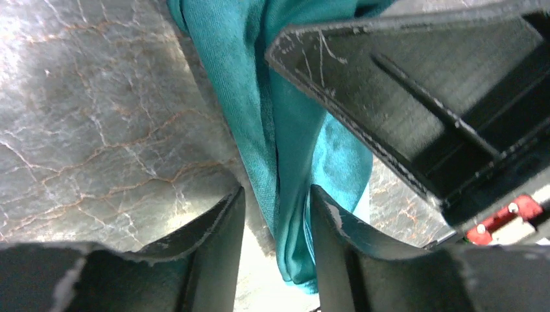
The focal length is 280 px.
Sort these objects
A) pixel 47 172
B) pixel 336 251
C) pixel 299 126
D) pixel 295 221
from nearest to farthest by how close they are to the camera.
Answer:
1. pixel 336 251
2. pixel 47 172
3. pixel 299 126
4. pixel 295 221

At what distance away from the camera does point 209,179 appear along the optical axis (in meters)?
0.136

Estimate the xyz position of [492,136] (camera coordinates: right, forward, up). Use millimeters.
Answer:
(68, 89, 7)

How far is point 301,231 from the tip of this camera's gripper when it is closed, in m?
0.036

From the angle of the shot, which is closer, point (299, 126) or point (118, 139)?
point (118, 139)

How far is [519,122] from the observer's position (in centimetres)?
8.4

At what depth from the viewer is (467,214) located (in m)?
0.087

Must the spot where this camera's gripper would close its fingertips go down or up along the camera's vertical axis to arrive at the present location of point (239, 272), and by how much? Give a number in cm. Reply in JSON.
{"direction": "down", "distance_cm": 5.8}

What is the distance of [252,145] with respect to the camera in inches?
5.19

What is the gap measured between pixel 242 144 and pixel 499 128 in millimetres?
97

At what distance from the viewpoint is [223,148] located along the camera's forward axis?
0.133 m

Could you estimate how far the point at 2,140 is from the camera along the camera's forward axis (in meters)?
0.086

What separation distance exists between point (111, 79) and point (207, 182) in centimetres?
6.1

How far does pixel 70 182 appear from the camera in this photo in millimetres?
102

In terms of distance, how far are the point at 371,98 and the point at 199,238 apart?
0.072 m

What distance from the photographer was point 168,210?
13.2 centimetres

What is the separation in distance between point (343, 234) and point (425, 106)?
5.1cm

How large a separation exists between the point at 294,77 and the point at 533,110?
74mm

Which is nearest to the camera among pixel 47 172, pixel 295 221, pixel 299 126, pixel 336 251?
pixel 336 251

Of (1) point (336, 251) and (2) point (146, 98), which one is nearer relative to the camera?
(1) point (336, 251)

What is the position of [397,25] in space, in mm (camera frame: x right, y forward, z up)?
(37, 87, 41)

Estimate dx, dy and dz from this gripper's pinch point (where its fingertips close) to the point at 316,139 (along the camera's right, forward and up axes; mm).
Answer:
(20, -8, 27)

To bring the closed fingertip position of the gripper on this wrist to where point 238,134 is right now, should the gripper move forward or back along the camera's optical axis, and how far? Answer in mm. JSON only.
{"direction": "back", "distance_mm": 22}

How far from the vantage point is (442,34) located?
0.280ft

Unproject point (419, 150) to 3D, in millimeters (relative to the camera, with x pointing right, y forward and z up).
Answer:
(50, 99, 2)

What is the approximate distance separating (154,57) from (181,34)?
0.013 m
